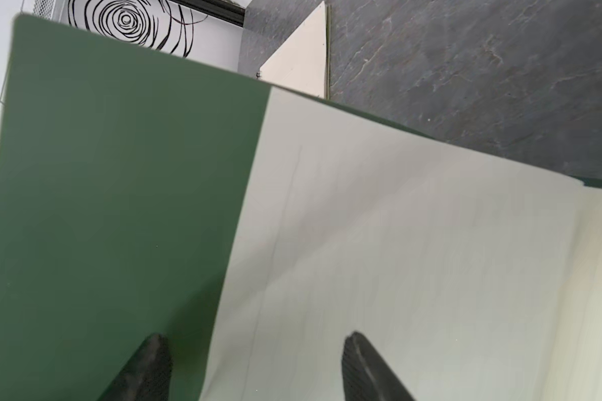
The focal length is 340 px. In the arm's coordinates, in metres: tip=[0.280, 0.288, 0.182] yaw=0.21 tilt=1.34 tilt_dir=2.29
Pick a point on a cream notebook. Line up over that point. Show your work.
Cream notebook: at (550, 303)
Where the gripper would land: (534, 364)
Offset right in the picture: about 0.012 m
Offset up in the picture: about 0.021 m
Picture right, in the arm's axes = (cos(yaw), sin(yaw)) = (cos(0.21), sin(0.21)) = (0.978, 0.208)
Picture up, in the arm's axes = (-sin(yaw), cos(yaw)) = (-0.208, 0.978)
Move = offset right * picture right + offset up * picture up = 0.012 * (0.978, 0.208) + 0.021 * (-0.208, 0.978) = (0.007, 0.023) m
Target = tip + move = (0.280, 0.288) + (0.007, 0.023) = (0.287, 0.311) m
Distance to move = sqrt(0.007^2 + 0.023^2) = 0.024 m
Already lined up (within 0.02 m)? 0.024 >= 0.02, so no
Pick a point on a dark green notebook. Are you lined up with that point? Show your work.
Dark green notebook: at (432, 261)
Where the gripper would land: (534, 364)
Offset right in the picture: about 0.014 m (measured parallel to the ground, though from here the point appears left of the landing spot)
Offset up in the picture: about 0.028 m
Picture right, in the arm's axes = (cos(yaw), sin(yaw)) = (cos(0.21), sin(0.21)) = (0.978, 0.208)
Picture up, in the arm's axes = (-sin(yaw), cos(yaw)) = (-0.208, 0.978)
Move = offset right * picture right + offset up * picture up = 0.014 * (0.978, 0.208) + 0.028 * (-0.208, 0.978) = (0.008, 0.030) m
Target = tip + move = (0.280, 0.288) + (0.008, 0.030) = (0.288, 0.318) m
Distance to move = sqrt(0.008^2 + 0.030^2) = 0.031 m
Lined up (within 0.02 m)? 0.031 >= 0.02, so no
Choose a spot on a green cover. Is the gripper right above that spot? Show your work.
Green cover: at (129, 139)
Where the gripper would land: (534, 364)
Offset right in the picture: about 0.012 m (measured parallel to the ground, though from here the point appears left of the landing spot)
Offset up in the picture: about 0.046 m
Picture right, in the arm's axes = (cos(yaw), sin(yaw)) = (cos(0.21), sin(0.21)) = (0.978, 0.208)
Picture up, in the arm's axes = (-sin(yaw), cos(yaw)) = (-0.208, 0.978)
Move = offset right * picture right + offset up * picture up = 0.012 * (0.978, 0.208) + 0.046 * (-0.208, 0.978) = (0.002, 0.047) m
Target = tip + move = (0.280, 0.288) + (0.002, 0.047) = (0.282, 0.335) m
Distance to move = sqrt(0.002^2 + 0.047^2) = 0.047 m
Lined up (within 0.02 m)? 0.047 >= 0.02, so no
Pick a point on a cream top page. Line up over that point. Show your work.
Cream top page: at (405, 238)
Where the gripper would land: (534, 364)
Offset right in the picture: about 0.017 m (measured parallel to the ground, though from here the point appears left of the landing spot)
Offset up in the picture: about 0.032 m
Picture right, in the arm's axes = (cos(yaw), sin(yaw)) = (cos(0.21), sin(0.21)) = (0.978, 0.208)
Picture up, in the arm's axes = (-sin(yaw), cos(yaw)) = (-0.208, 0.978)
Move = offset right * picture right + offset up * picture up = 0.017 * (0.978, 0.208) + 0.032 * (-0.208, 0.978) = (0.010, 0.035) m
Target = tip + move = (0.280, 0.288) + (0.010, 0.035) = (0.290, 0.323) m
Distance to move = sqrt(0.010^2 + 0.035^2) = 0.036 m
Already lined up (within 0.02 m)? 0.036 >= 0.02, so no
